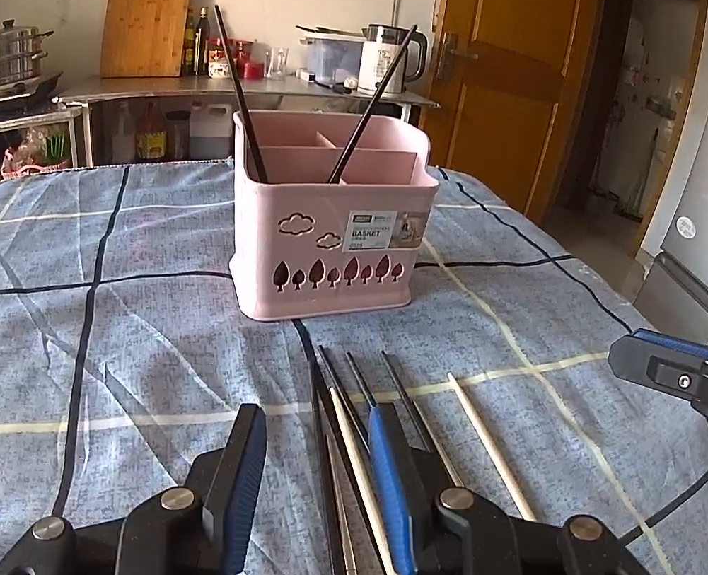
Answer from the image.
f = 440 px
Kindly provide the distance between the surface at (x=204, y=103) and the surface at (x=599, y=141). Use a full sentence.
The Euclidean distance from the surface at (x=204, y=103) to the surface at (x=599, y=141) measures 2.95m.
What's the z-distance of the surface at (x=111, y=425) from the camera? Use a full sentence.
The distance between the lens and the surface at (x=111, y=425) is 0.22m.
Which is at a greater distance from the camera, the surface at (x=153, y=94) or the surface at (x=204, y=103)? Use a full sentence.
In terms of distance to the camera, between the surface at (x=153, y=94) and the surface at (x=204, y=103) the larger belongs to the surface at (x=204, y=103).
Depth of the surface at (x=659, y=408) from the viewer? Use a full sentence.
The picture puts the surface at (x=659, y=408) at a depth of 0.31m.
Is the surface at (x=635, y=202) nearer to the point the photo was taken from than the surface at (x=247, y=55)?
no
